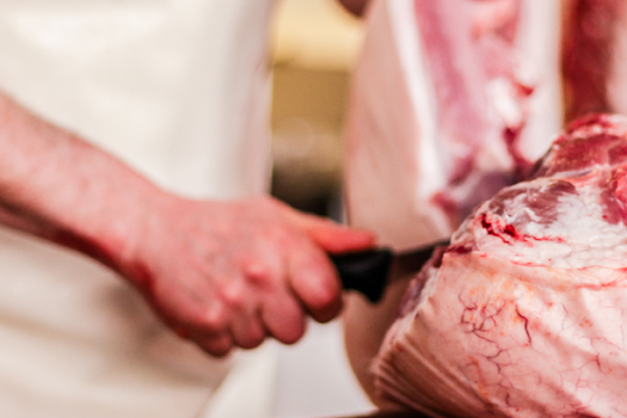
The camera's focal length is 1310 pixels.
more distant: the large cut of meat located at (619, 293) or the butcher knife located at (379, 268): butcher knife
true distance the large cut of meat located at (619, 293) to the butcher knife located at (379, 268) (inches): 9.9
